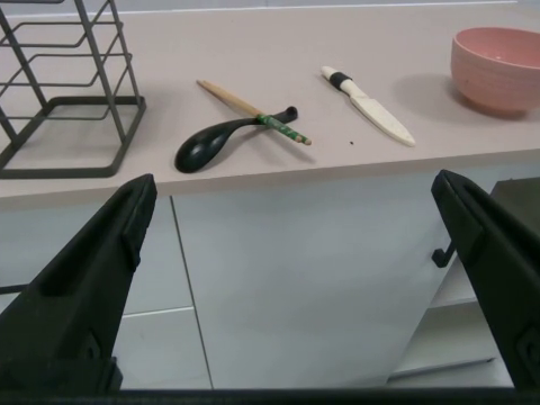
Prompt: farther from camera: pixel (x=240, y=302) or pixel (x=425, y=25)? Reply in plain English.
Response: I think pixel (x=425, y=25).

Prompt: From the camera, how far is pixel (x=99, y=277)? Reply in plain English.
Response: Approximately 8.4 cm.

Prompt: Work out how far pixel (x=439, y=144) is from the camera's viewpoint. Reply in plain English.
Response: Somewhere near 40.6 cm.

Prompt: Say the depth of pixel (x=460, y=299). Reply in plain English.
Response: Pixel (x=460, y=299) sits about 67.4 cm away.

